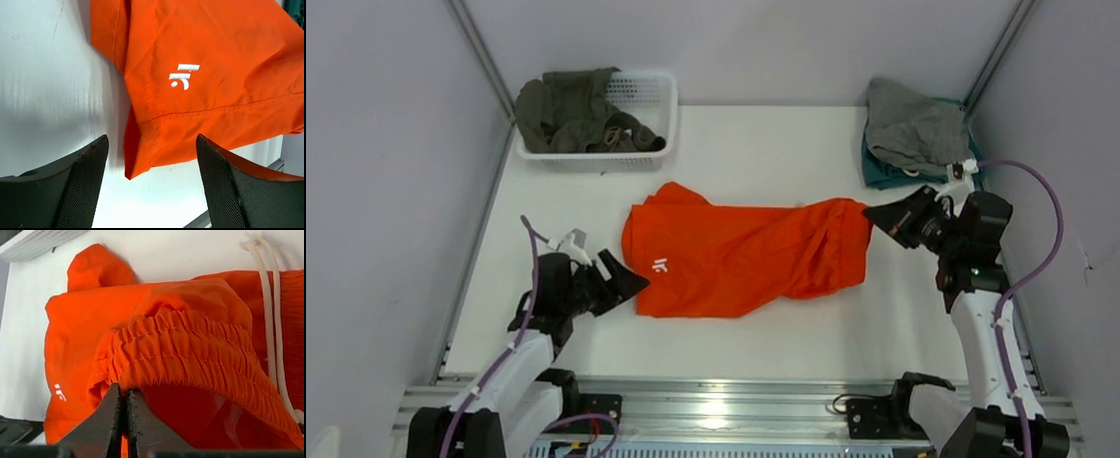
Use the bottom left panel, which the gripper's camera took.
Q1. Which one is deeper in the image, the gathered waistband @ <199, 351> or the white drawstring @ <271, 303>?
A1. The white drawstring

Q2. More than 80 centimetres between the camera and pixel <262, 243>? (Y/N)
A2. N

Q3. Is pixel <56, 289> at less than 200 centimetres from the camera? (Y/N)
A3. Y

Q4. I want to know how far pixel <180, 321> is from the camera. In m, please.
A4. ~0.187 metres

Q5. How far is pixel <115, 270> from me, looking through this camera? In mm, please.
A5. ~513 millimetres

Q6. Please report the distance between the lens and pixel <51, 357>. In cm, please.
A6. ~56.7 centimetres

